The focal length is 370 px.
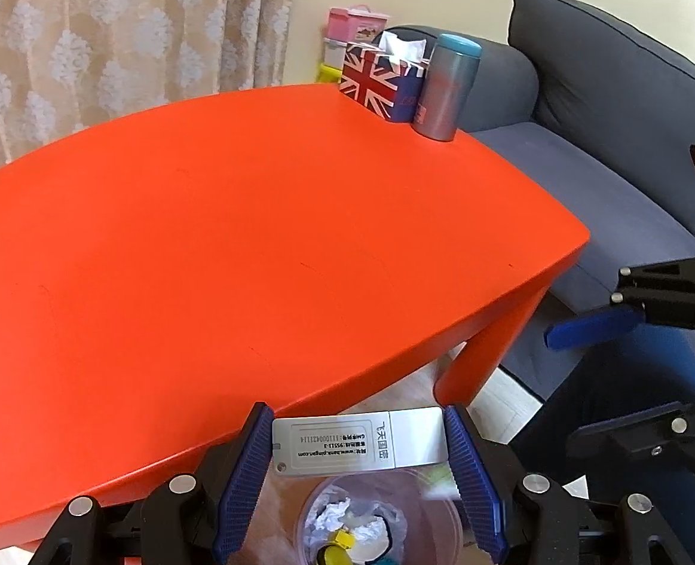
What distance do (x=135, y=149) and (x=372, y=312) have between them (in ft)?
1.191

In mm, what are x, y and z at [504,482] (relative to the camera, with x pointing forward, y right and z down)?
(70, 37, 46)

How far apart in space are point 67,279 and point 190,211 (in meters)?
0.126

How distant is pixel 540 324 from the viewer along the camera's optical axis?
2.255ft

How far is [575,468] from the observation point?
1.081ft

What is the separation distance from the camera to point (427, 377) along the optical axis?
783mm

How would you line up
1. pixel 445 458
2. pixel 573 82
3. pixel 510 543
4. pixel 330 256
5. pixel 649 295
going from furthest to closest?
pixel 573 82 → pixel 330 256 → pixel 649 295 → pixel 445 458 → pixel 510 543

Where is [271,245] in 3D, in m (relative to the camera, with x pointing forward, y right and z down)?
(0.289, -0.061, -0.030)

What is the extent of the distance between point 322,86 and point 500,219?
43.5 cm

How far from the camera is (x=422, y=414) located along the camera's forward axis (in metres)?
0.112

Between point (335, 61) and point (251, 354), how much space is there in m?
1.574

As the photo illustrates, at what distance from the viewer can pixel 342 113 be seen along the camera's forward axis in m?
0.524

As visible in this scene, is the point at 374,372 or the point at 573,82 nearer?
the point at 374,372

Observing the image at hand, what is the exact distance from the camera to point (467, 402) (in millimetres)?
699

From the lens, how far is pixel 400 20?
4.425 ft

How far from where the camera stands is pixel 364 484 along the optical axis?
0.494 meters

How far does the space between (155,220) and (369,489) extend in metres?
0.476

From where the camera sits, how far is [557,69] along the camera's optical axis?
769 mm

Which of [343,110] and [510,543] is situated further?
[343,110]

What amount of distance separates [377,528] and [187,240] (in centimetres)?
50.4

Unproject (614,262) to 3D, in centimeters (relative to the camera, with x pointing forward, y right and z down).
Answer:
(48.5, 43.3, -4.6)

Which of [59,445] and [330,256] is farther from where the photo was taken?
[330,256]

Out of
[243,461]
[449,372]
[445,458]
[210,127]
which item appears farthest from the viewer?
[449,372]
